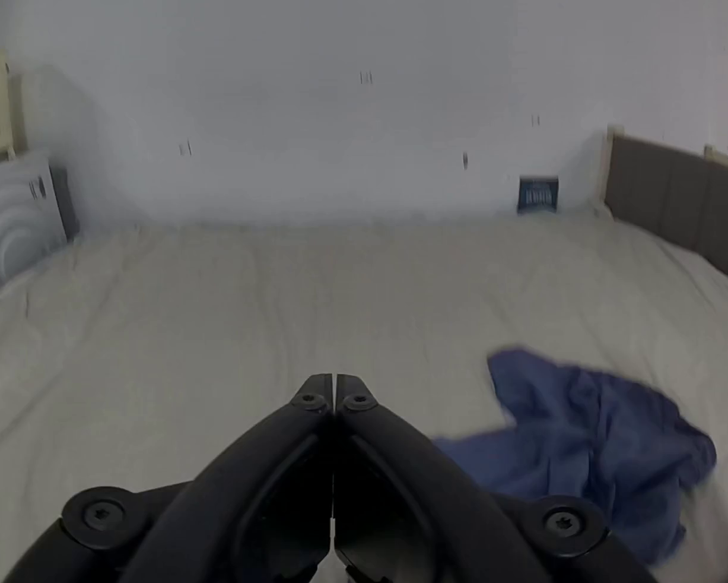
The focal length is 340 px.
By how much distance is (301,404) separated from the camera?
0.095 meters

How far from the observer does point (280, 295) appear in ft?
2.138

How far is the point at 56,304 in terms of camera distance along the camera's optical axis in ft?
1.833

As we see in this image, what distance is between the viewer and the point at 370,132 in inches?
39.64

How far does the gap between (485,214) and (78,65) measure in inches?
67.00

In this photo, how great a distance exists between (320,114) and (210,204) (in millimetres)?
510

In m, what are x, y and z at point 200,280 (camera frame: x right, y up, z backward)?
(-0.360, 0.015, -0.694)

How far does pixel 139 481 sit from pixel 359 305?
1.495ft

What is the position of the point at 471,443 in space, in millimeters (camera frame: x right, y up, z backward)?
(129, -187, -377)

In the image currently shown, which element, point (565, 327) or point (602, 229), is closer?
point (565, 327)

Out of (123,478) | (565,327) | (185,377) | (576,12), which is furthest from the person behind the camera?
(576,12)

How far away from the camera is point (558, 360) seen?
480 mm

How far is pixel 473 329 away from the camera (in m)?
0.558

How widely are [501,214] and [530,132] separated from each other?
12.63 inches

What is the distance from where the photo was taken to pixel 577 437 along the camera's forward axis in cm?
34.4

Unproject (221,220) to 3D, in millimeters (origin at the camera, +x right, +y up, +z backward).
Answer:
(-518, 247, -1137)

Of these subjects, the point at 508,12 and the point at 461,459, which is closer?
the point at 461,459

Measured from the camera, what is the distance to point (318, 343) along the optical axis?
530 millimetres

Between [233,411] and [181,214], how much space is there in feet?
3.199

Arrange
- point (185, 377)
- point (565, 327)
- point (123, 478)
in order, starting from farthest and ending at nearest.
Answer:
point (565, 327) > point (185, 377) > point (123, 478)

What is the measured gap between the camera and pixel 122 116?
2.965 ft

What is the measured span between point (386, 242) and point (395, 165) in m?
0.350

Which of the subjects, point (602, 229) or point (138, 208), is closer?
point (602, 229)
